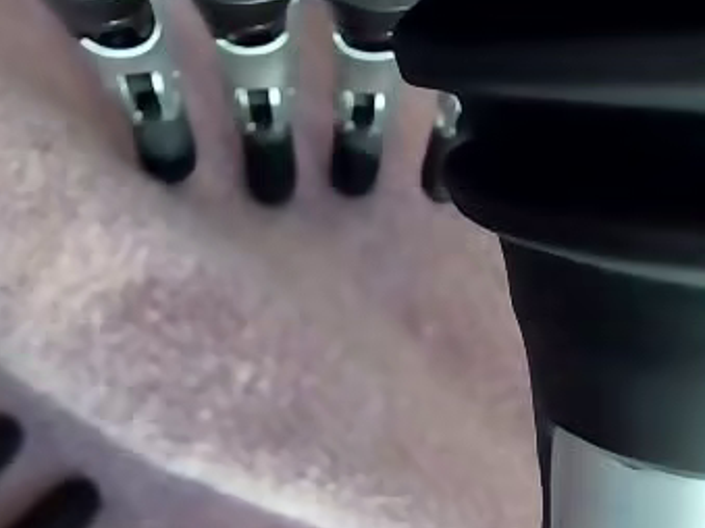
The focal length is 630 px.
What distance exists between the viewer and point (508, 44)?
0.056m

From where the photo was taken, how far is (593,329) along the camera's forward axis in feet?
0.206

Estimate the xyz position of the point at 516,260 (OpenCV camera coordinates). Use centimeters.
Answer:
(1.8, 0.0, 6.9)

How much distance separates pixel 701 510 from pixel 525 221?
3.7cm

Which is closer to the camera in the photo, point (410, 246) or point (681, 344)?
point (681, 344)

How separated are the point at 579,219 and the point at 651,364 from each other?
1.7cm

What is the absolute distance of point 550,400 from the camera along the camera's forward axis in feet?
0.240

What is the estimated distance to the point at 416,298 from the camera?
16.2 cm

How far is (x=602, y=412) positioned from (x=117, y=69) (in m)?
0.106

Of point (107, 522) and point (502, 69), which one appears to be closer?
point (502, 69)

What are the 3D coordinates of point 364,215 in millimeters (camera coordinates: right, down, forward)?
(3, -12, 163)

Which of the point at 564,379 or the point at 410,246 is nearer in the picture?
the point at 564,379

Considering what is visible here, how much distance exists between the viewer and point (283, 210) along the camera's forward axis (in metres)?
0.156

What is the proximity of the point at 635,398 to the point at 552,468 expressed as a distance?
0.018 meters

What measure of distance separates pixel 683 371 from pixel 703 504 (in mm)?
17

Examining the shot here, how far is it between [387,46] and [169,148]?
0.169ft

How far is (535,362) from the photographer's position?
2.92 inches

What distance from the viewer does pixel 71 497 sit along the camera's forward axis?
146 mm

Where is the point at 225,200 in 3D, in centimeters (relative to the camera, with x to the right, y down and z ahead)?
(-3.1, -1.5, 15.1)

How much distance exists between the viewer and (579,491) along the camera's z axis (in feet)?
0.241

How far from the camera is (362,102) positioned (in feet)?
0.485
